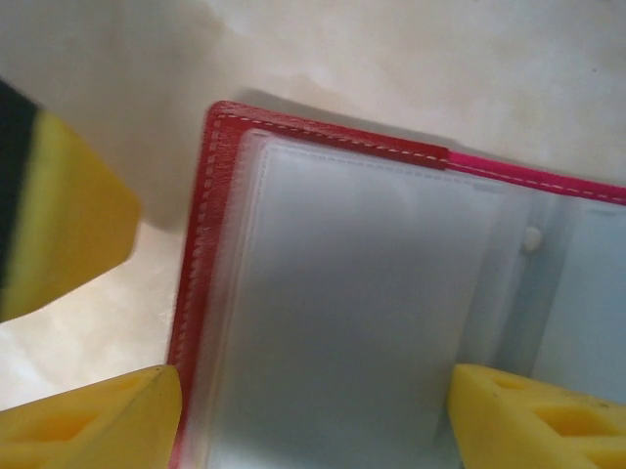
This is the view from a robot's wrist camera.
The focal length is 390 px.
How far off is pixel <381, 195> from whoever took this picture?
9.4 cm

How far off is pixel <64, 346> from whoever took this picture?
11.9 cm

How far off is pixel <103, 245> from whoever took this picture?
8.3 cm

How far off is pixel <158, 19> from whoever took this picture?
10.6 cm

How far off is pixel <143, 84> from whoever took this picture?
10.8 cm

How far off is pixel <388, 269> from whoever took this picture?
9.5 cm

